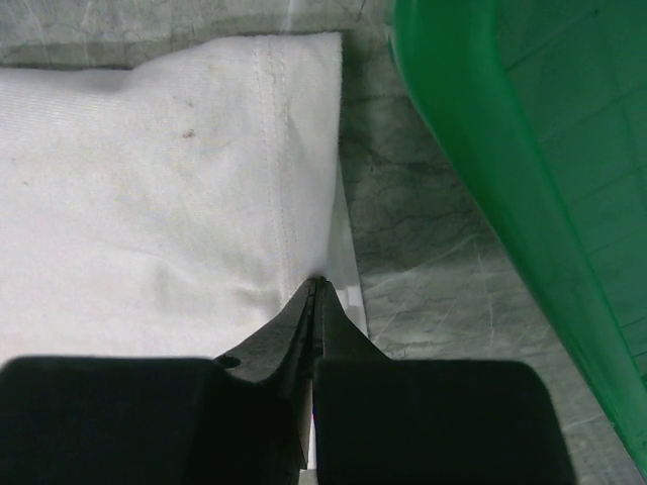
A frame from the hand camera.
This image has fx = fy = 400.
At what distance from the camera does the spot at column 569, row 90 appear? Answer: Estimated at 11.1cm.
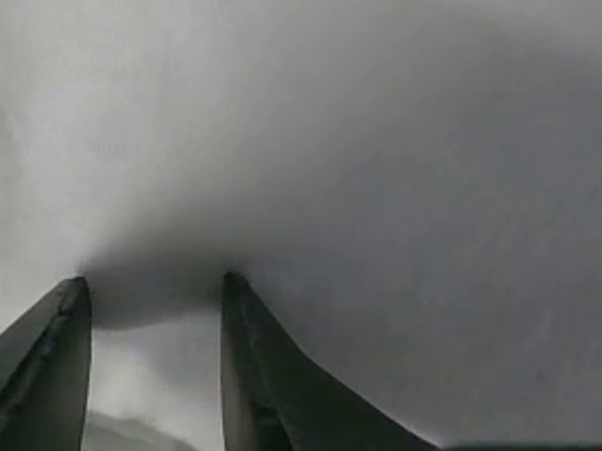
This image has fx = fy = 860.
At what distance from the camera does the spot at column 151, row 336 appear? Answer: Estimated at 17.0cm.
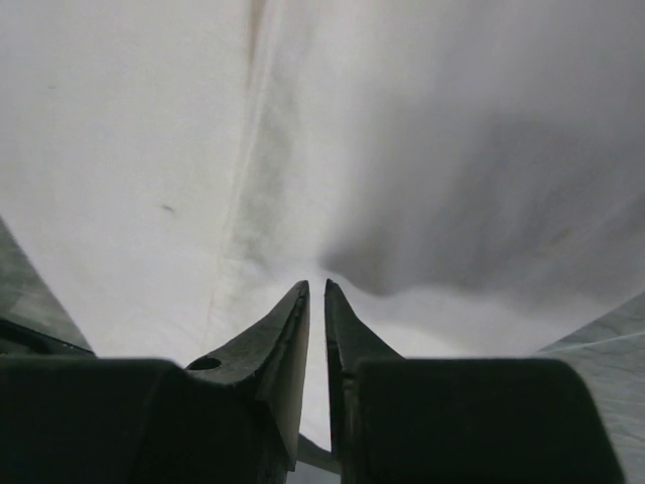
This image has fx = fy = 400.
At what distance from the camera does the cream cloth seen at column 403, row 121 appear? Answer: Estimated at 10.2cm.
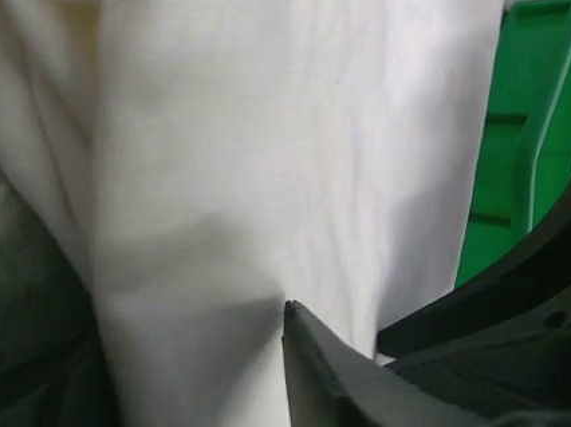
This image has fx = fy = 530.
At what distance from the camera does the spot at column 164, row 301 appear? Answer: Estimated at 11.6cm.
